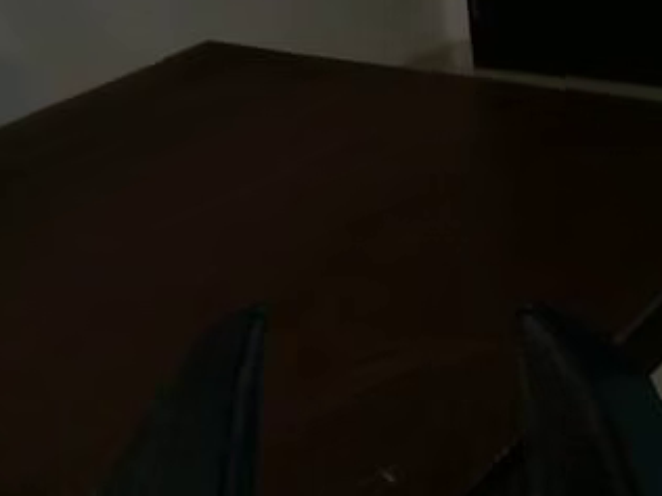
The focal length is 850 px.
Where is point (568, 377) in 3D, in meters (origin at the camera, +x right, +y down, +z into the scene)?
(0.024, 0.013, 0.089)

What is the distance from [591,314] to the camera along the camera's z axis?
0.38 m

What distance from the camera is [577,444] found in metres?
0.09

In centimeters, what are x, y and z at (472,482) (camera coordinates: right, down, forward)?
(5.1, 8.4, 31.3)

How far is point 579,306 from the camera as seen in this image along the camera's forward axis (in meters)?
0.39

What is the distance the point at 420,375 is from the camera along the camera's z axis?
368 millimetres

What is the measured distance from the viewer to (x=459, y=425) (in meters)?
0.34

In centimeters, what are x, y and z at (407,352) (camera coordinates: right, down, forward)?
(3.4, 4.6, 38.4)

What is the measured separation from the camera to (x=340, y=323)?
1.353 ft

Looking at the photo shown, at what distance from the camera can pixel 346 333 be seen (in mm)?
405

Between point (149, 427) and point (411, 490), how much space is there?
0.25m

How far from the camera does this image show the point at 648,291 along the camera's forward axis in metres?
0.39

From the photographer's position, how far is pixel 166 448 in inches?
3.16

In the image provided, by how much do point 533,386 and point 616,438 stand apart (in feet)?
0.07
